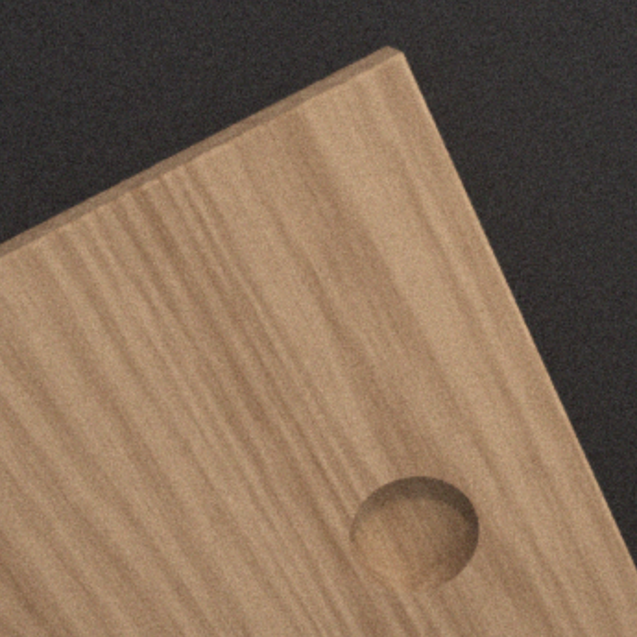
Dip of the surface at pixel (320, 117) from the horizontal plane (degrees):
0
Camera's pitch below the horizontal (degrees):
72
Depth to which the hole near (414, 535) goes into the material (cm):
0.5
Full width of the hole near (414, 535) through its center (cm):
1.6
